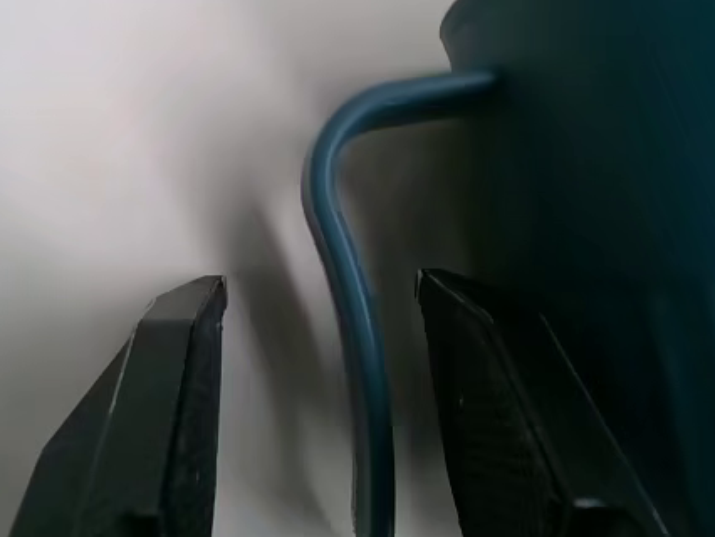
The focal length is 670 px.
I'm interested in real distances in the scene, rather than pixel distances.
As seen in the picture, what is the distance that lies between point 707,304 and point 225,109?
7.3 cm

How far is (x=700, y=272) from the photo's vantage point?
6.7 cm

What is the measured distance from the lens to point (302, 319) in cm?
10.6

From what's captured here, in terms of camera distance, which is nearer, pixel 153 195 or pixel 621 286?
pixel 621 286

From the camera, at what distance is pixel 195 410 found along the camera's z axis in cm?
7.1

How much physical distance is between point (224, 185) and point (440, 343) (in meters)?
0.042

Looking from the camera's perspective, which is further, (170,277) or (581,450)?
(170,277)

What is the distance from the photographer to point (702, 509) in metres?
0.069

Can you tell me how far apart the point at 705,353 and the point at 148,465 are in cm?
5.4

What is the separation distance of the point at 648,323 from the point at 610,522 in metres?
0.021

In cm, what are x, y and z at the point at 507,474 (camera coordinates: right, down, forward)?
(1.5, 2.1, 7.0)

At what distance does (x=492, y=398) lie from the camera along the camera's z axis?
0.239ft

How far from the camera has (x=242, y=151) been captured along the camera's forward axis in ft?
0.344

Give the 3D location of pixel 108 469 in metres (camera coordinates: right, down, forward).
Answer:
(-0.023, 0.019, 0.060)

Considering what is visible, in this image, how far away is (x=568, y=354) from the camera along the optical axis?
7.8cm

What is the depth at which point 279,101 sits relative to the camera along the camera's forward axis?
0.352ft

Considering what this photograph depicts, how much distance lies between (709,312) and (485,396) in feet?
0.076

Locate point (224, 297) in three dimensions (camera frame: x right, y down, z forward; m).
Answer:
(-0.019, 0.004, 0.093)

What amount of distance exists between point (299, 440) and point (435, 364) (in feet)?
0.089

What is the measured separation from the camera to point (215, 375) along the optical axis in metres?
0.086
